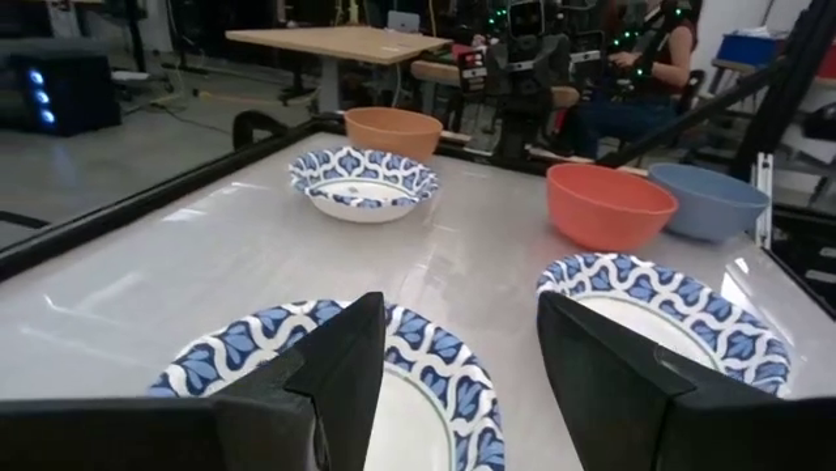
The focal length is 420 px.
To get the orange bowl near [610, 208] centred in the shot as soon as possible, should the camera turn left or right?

right

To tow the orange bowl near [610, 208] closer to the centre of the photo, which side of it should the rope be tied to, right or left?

left

